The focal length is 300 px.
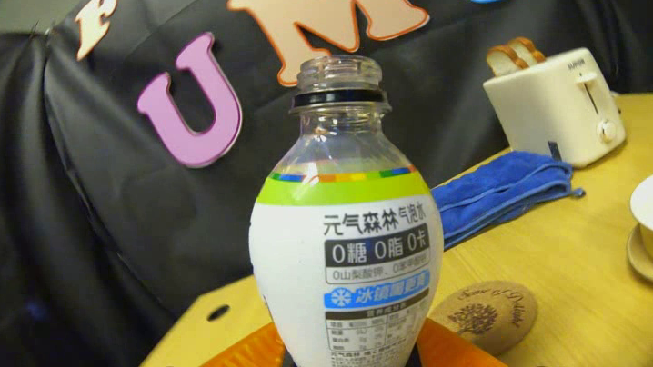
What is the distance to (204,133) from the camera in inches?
21.63

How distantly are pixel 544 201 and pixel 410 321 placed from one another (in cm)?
33.0

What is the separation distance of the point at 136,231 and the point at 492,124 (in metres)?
0.855

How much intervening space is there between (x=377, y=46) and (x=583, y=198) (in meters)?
0.485

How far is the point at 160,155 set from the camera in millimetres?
568

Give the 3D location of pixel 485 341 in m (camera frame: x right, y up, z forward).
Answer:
(0.106, -0.125, 0.151)

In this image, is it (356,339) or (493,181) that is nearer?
(356,339)

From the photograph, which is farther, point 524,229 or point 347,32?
point 347,32

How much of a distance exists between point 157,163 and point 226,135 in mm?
186

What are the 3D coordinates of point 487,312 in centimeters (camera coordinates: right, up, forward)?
(11.8, -11.1, 17.4)

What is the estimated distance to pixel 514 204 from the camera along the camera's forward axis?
0.989 feet

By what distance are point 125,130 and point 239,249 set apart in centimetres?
41.4

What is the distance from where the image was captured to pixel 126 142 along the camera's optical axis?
0.553 meters

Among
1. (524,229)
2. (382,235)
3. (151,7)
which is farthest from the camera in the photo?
(151,7)

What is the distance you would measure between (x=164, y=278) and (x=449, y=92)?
822mm

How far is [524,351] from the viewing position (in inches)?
4.97

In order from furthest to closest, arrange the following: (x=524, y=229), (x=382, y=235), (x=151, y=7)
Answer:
(x=151, y=7), (x=524, y=229), (x=382, y=235)

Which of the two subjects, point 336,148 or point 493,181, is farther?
point 493,181

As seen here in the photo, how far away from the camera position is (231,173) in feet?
1.850

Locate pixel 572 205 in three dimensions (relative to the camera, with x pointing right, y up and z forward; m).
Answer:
(0.281, -0.028, 0.246)

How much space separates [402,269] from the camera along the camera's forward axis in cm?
6.8

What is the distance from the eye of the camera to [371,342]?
0.234 ft

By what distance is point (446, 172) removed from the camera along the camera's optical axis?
60.4cm
